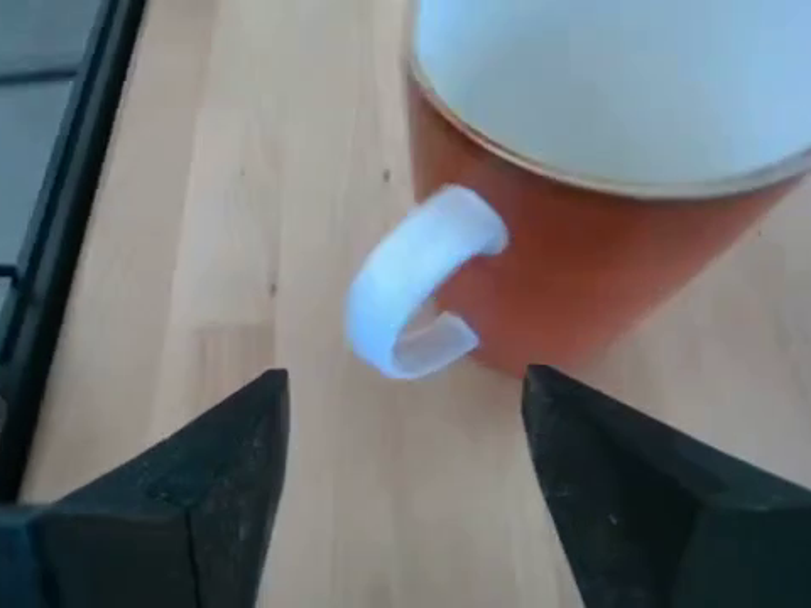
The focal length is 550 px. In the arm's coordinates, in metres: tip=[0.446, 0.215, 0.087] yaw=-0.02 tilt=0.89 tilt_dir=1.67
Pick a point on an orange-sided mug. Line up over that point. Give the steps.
Orange-sided mug: pixel (620, 120)
Where the gripper would land: (425, 491)
Error right in the picture ≈ 0.048 m
Error up in the picture ≈ 0.050 m
Picture right, in the arm's axes = (cos(yaw), sin(yaw)) = (cos(-0.02), sin(-0.02)) = (1.000, -0.020)
Picture up, in the arm's axes = (-sin(yaw), cos(yaw)) = (0.020, 1.000)
Move = error right × picture right + error up × picture up = 0.048 × (1.000, -0.020) + 0.050 × (0.020, 1.000) = (0.049, 0.049) m
Target = tip + move = (0.446, 0.215) + (0.049, 0.049) = (0.495, 0.264) m
Distance to move = √(0.049² + 0.049²) = 0.069 m
Lined up already (within 0.02 m)? 0.069 ≥ 0.02, so no
